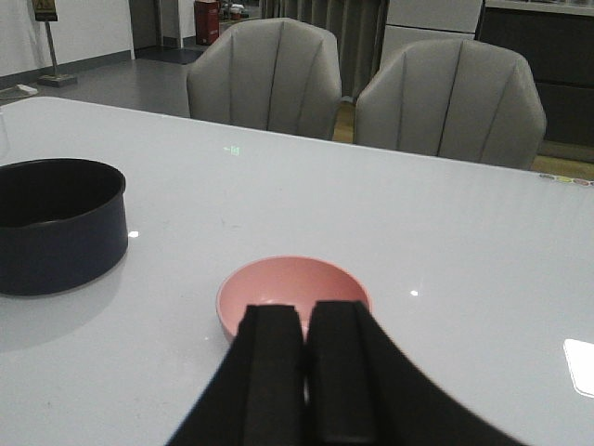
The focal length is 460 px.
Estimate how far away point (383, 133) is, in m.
1.271
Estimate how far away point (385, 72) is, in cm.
124.7
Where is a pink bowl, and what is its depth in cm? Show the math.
Pixel: (293, 281)
Opposite edges: (217, 301), (365, 290)
Span in the image = sqrt((365 - 217)^2 + (301 - 290)^2) = 148 px
True span: about 13.4 cm
Depth = focal length * true span / span in the image = 460 * 13.4 / 148 = 41.6 cm
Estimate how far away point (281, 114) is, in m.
1.435
